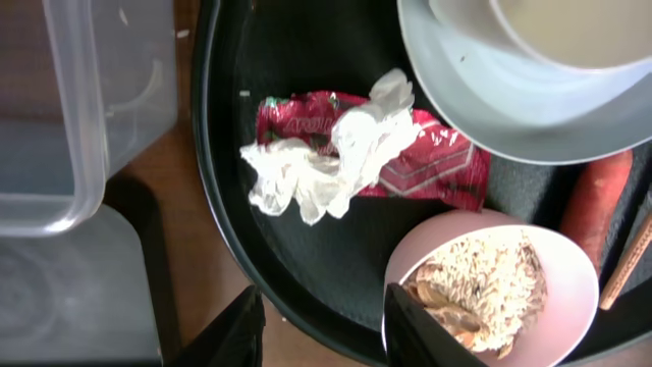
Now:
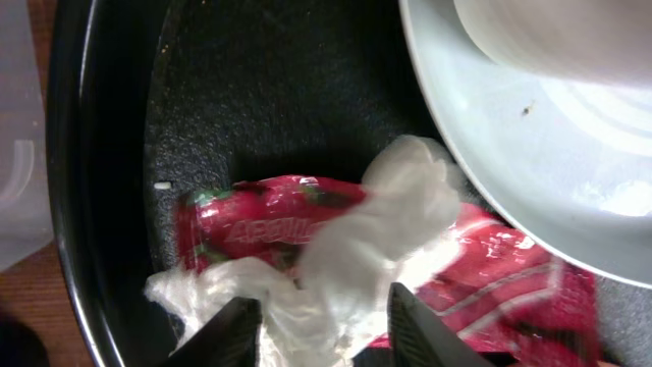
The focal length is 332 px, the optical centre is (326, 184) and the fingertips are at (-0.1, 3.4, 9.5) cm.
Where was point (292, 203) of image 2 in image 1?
[324, 108]
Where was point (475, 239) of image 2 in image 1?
[427, 131]
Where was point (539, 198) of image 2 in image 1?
[465, 109]
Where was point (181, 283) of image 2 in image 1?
[257, 150]
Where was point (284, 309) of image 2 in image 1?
[314, 164]
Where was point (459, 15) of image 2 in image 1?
[428, 0]
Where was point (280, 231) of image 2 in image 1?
[316, 125]
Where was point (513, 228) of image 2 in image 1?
[449, 127]
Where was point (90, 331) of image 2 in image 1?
[213, 172]
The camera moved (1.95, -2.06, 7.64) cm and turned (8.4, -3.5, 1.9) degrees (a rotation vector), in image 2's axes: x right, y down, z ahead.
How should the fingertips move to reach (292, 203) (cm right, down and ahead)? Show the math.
In image 1: (324, 108)
Lens distortion: small
With the camera's turn undone = (324, 108) rotated by (-8.4, 3.5, -1.9) degrees = (342, 158)
Disparity in x = 342 - 292 = 50 px
Pixels from centre = 342 - 326 = 16 px
Depth = (focal length × move right - pixels from centre × move ahead) / disparity = (332 × 1.95 - 16 × 7.64) / 50 = (647.4 - 122.24) / 50 = 525.16 / 50 = 10.5 cm
Right of the camera = (x - centre x) × depth / focal length = (292 - 326) × 10.5 / 332 = -1.1 cm
Down from the camera = (y - centre y) × depth / focal length = (203 - 184) × 10.5 / 332 = 0.6 cm
From the fingertips = (right, down, depth) - fingertips = (-1.1, 0.6, 10.5) - (-0.1, 3.4, 9.5) = (-1.0, -2.8, 1.0) cm
Would the fingertips close on that exact spot? no
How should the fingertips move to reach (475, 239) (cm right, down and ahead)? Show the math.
In image 1: (427, 131)
Lens distortion: small
With the camera's turn undone = (427, 131) rotated by (-8.4, 3.5, -1.9) degrees = (447, 176)
Disparity in y = 176 - 239 = -63 px
Pixels from centre = 176 - 184 = -8 px
Depth = (focal length × move down - pixels from centre × move ahead) / disparity = (332 × (-2.06) - (-8) × 7.64) / (-63) = (-683.92 - (-61.12)) / (-63) = -622.8 / (-63) = 9.9 cm
Right of the camera = (x - centre x) × depth / focal length = (475 - 326) × 9.9 / 332 = 4.4 cm
Down from the camera = (y - centre y) × depth / focal length = (239 - 184) × 9.9 / 332 = 1.6 cm
From the fingertips = (right, down, depth) - fingertips = (4.4, 1.6, 9.9) - (-0.1, 3.4, 9.5) = (4.5, -1.8, 0.4) cm
Would the fingertips close on that exact spot? maybe
